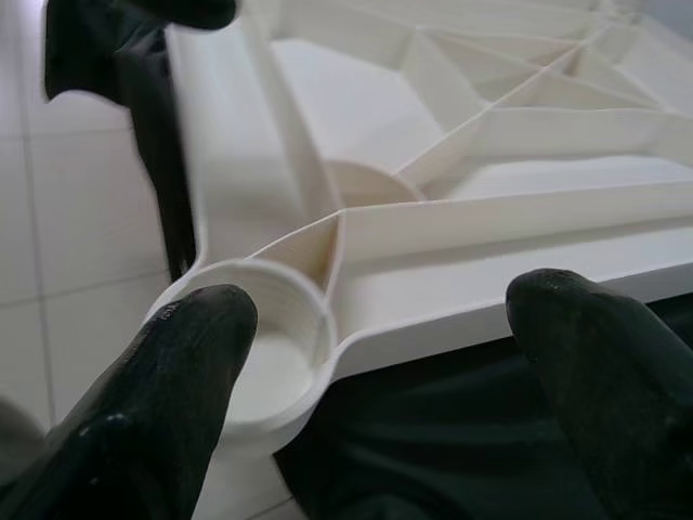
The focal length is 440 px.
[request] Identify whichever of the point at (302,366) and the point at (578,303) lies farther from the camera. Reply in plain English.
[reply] Between the point at (302,366) and the point at (578,303), the object deeper in the scene is the point at (302,366).
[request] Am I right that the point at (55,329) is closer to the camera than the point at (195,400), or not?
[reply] nope
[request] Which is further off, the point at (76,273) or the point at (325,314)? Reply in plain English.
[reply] Comparing the point at (325,314) and the point at (76,273), the more distant object is the point at (76,273).
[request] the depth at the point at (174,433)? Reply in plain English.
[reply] Measured from the camera, the point at (174,433) is 64 millimetres away.
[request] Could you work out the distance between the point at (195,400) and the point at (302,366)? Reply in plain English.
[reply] Between the point at (195,400) and the point at (302,366), the distance is 72 millimetres.
